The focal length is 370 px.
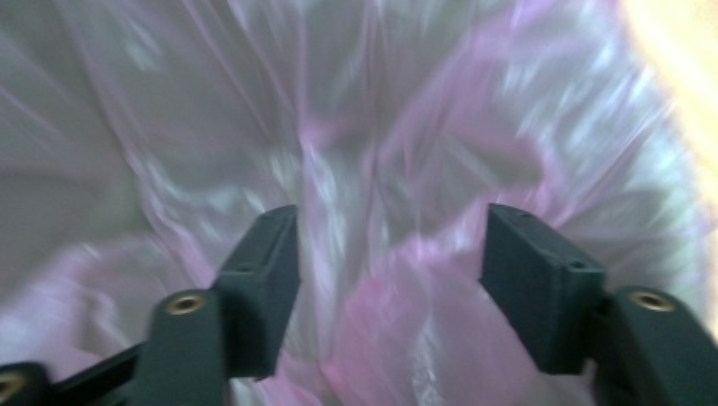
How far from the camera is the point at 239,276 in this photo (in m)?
0.07

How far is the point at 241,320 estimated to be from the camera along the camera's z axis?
0.242 feet

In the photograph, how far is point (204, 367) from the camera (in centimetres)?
5.4
